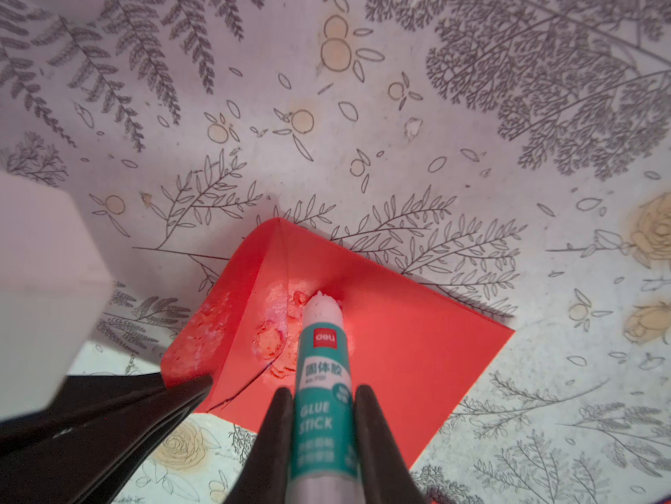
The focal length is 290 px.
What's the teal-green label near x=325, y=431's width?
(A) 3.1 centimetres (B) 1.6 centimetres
(B) 1.6 centimetres
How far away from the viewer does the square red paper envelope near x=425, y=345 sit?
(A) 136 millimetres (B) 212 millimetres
(A) 136 millimetres
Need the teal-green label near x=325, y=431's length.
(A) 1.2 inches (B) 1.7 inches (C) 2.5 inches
(B) 1.7 inches
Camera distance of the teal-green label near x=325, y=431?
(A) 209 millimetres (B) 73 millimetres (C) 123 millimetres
(B) 73 millimetres
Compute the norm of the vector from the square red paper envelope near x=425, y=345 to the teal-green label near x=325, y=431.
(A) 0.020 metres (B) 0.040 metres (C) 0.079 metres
(C) 0.079 metres
